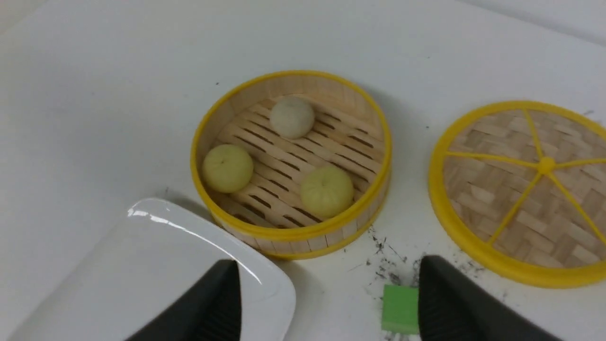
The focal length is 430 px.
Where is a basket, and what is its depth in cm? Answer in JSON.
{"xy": [294, 232], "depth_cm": 40.8}
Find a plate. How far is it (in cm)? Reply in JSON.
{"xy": [156, 265], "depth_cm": 47.3}
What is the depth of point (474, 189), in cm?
45.2
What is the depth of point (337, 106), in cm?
53.2
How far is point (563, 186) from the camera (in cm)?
42.9
